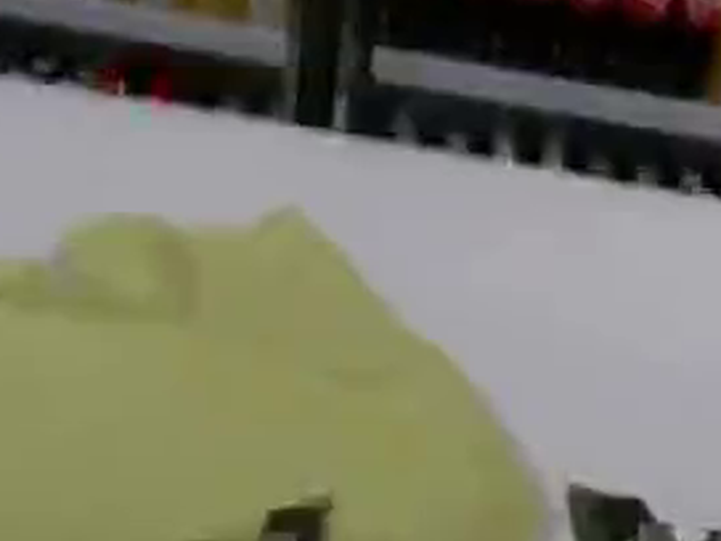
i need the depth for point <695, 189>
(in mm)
1257 mm, roughly.

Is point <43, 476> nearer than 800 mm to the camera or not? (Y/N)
Y

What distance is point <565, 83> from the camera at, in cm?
About 109.8 cm from the camera.

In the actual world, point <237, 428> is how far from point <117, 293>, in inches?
About 4.4 in.

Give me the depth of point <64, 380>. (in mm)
It's 382 mm away.

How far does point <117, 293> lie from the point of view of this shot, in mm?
The depth is 440 mm.

